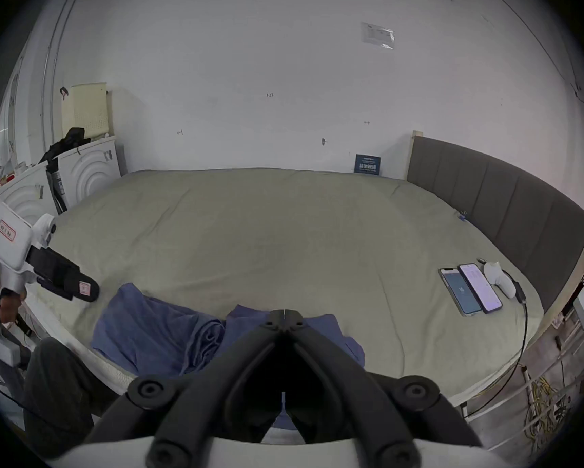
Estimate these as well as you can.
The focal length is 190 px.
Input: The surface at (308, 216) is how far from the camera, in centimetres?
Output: The camera is 58.5 centimetres from the surface at (308, 216).
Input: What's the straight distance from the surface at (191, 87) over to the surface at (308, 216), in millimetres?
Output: About 1173 millimetres apart.
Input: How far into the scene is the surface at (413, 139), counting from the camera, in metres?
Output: The depth is 0.979 metres.
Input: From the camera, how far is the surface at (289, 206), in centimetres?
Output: Estimated at 64.0 centimetres.
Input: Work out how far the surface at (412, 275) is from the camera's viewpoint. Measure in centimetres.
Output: Around 37.7 centimetres.
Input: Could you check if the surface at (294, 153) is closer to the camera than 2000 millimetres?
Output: yes
